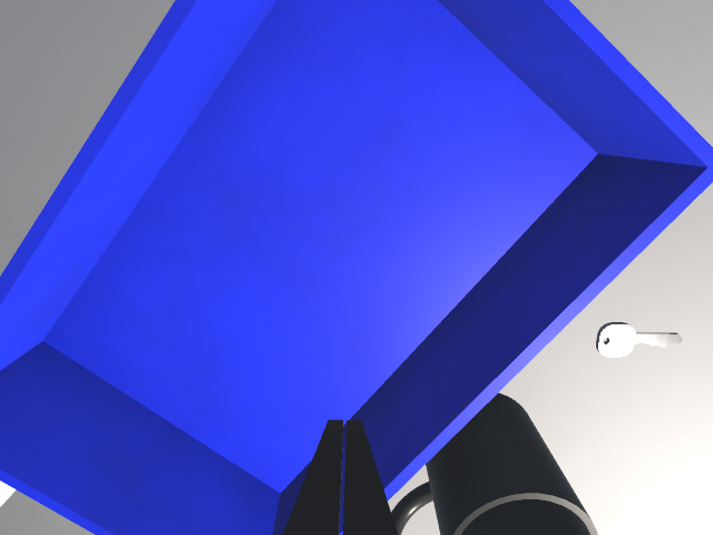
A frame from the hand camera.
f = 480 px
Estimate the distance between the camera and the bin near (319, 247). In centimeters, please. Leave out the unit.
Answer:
24.4
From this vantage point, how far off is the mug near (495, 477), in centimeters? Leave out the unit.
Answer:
20.8
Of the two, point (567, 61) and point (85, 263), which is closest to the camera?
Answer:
point (567, 61)
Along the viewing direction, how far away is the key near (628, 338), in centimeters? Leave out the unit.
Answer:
25.9
